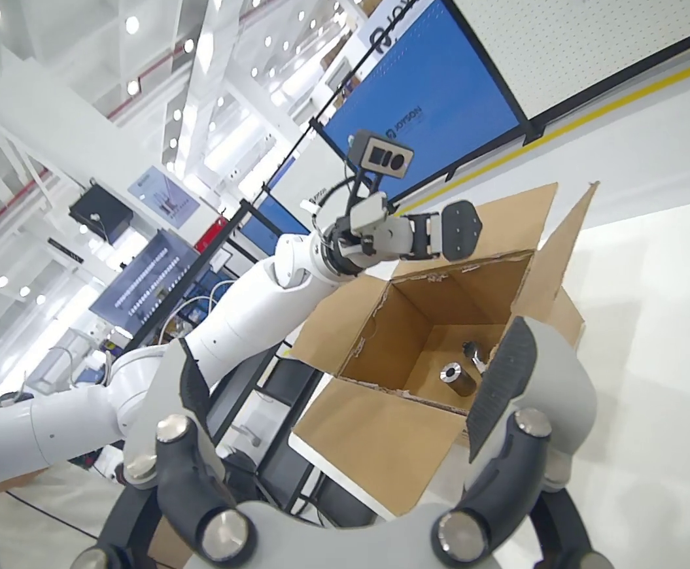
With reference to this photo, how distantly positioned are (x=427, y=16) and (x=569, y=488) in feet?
8.17

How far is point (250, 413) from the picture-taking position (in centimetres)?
242.2

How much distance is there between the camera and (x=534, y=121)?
2101 millimetres

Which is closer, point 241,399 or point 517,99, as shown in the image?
point 241,399

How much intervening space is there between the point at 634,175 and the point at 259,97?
4.90 metres

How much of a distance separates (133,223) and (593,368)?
17.528ft

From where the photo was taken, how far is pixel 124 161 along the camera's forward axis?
13.891ft

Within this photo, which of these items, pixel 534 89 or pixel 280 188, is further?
pixel 280 188

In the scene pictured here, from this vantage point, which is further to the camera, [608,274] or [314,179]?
[314,179]

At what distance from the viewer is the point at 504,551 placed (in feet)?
1.10

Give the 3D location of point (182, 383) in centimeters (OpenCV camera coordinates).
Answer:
(-4.9, 3.0, 9.3)

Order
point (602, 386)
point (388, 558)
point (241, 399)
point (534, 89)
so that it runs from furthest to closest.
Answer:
point (534, 89) > point (241, 399) > point (602, 386) > point (388, 558)

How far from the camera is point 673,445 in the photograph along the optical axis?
0.927 feet

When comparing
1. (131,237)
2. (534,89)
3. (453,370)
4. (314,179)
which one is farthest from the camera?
(131,237)

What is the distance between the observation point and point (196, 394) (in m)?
0.10

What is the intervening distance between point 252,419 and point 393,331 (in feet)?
6.95

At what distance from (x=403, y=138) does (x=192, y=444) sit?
2.85 m

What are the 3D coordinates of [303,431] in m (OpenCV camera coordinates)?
(-0.074, 0.254, 0.518)

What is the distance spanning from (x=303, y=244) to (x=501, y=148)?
97.63 inches

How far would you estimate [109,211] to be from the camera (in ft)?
13.90

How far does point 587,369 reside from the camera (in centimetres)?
39.9

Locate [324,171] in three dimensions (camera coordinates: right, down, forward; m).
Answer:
(-0.230, -1.088, 3.243)

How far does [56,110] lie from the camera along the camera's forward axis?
12.813 feet
